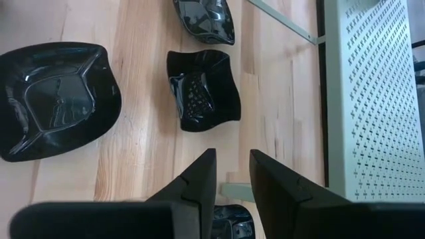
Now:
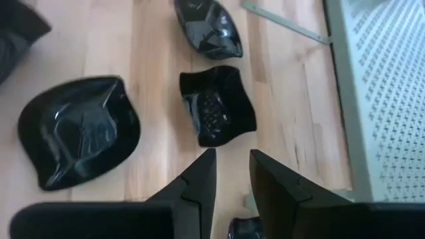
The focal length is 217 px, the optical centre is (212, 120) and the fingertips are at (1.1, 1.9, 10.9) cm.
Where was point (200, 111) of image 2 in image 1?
[184, 95]
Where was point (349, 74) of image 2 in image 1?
[337, 71]
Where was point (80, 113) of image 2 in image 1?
[56, 80]
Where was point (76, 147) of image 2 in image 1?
[48, 116]
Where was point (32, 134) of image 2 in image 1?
out of view
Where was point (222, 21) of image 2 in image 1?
[217, 4]
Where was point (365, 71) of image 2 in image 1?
[352, 71]
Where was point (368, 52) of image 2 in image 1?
[356, 53]
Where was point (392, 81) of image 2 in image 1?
[374, 84]
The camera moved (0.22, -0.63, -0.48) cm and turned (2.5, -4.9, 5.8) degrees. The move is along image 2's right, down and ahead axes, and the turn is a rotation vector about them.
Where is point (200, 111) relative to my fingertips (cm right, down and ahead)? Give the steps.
Same point in image 1: (184, 95)
Lens distortion: small
Without the rotation = (184, 95) rotated by (-2.5, 4.9, -5.8) degrees = (201, 107)
Parallax in y = 107 - 111 = -4 px, too small to triangulate
Depth by eye ≈ 24.8 cm
Right of the camera = (x - centre x) × depth / focal length = (200 - 212) × 24.8 / 217 = -1.4 cm
Down from the camera = (y - centre y) × depth / focal length = (111 - 120) × 24.8 / 217 = -1.0 cm
From the fingertips = (right, down, depth) - fingertips = (-1.4, -1.0, 24.8) - (1.1, 1.9, 10.9) = (-2.5, -2.9, 13.9) cm
Between the fingers? no
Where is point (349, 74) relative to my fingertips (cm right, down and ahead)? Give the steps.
Same point in image 1: (337, 71)
Lens distortion: small
Without the rotation = (337, 71) rotated by (-2.5, 4.9, -5.8) degrees = (356, 65)
Parallax in y = 65 - 74 = -9 px, too small to triangulate
Depth by eye ≈ 17.4 cm
Right of the camera = (x - centre x) × depth / focal length = (349 - 212) × 17.4 / 217 = 11.0 cm
Down from the camera = (y - centre y) × depth / focal length = (74 - 120) × 17.4 / 217 = -3.7 cm
From the fingertips = (right, down, depth) - fingertips = (11.0, -3.7, 17.4) - (1.1, 1.9, 10.9) = (9.9, -5.6, 6.5) cm
Between the fingers? no
